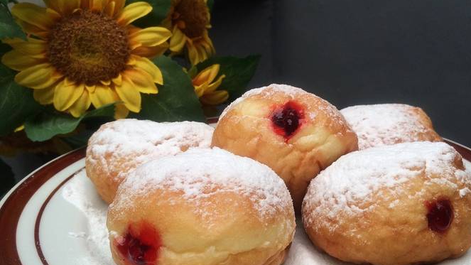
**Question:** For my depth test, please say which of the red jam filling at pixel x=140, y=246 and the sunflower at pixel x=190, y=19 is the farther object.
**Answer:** The sunflower

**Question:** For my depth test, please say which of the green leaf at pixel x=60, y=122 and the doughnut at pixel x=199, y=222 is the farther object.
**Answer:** The green leaf

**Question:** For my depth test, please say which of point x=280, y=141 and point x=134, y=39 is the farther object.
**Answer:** Point x=134, y=39

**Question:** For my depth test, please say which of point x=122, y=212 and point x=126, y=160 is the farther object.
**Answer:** Point x=126, y=160

